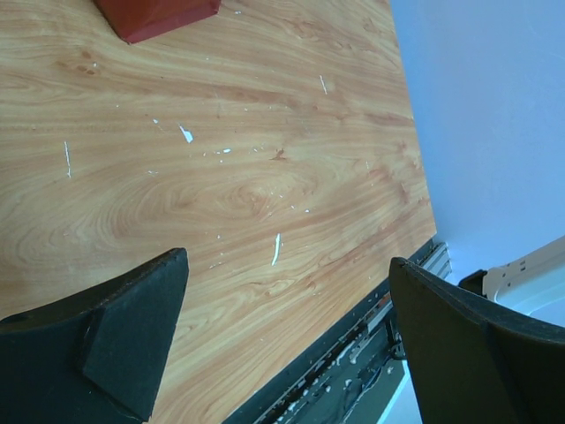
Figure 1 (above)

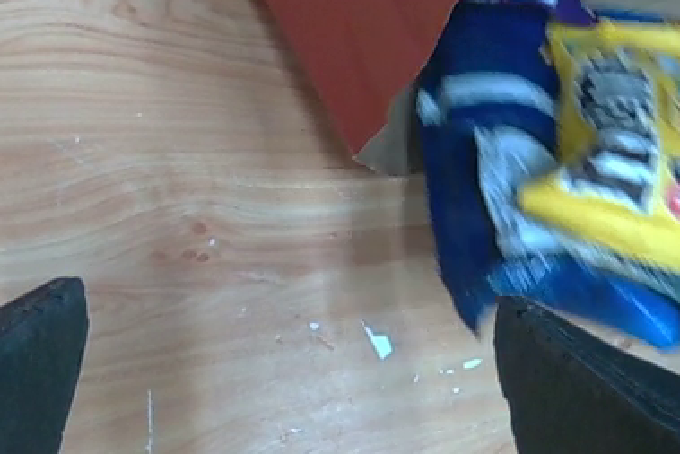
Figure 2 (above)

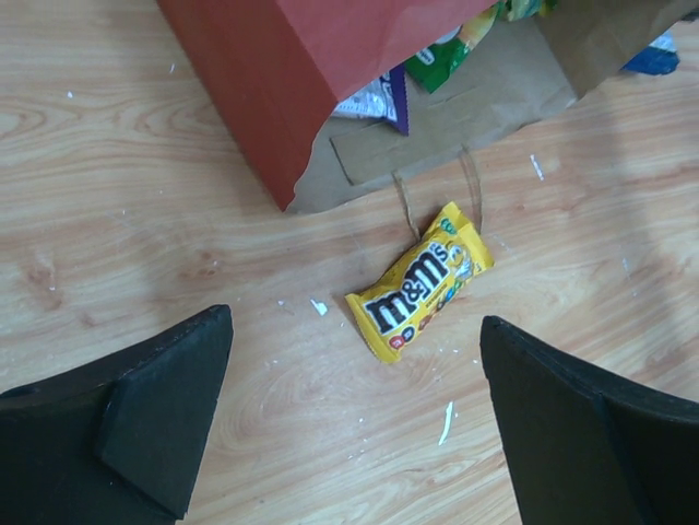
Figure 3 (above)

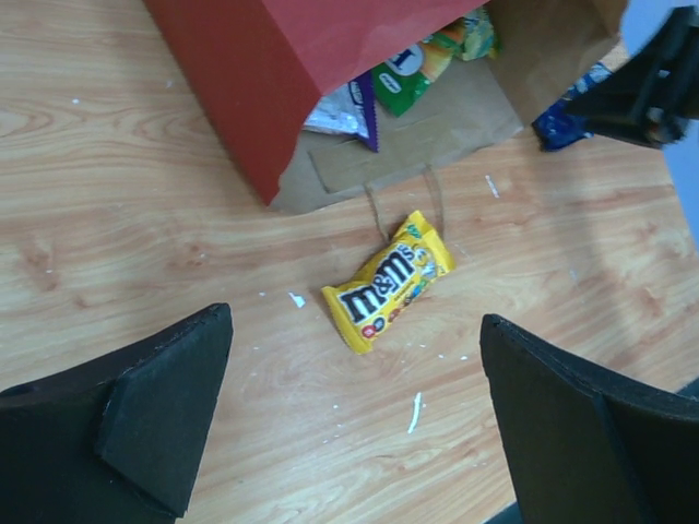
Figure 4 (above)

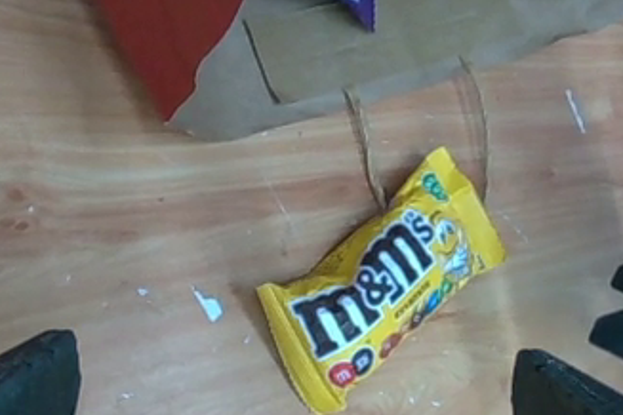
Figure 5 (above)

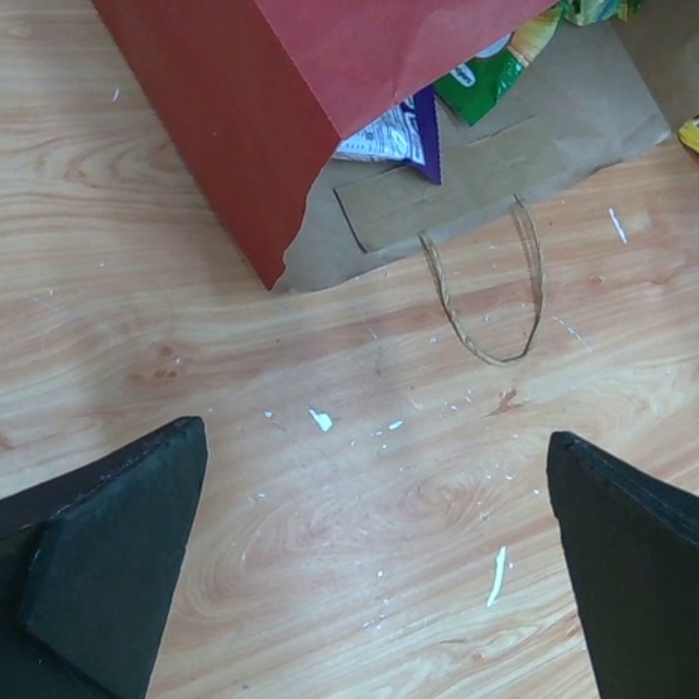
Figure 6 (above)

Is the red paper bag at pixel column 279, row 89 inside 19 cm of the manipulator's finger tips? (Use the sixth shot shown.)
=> yes
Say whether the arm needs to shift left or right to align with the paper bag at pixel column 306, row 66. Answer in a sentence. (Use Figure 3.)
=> With the gripper as reference, the paper bag at pixel column 306, row 66 sits to the left.
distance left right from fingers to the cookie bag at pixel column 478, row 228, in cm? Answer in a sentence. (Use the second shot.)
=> Centering the tool tip on the cookie bag at pixel column 478, row 228 calls for a sideways translation of 6.3 cm to the right.
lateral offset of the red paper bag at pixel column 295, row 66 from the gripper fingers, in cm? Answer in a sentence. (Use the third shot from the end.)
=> Compared with the fingertips, the red paper bag at pixel column 295, row 66 sits off to the side by 3.1 cm to the left.
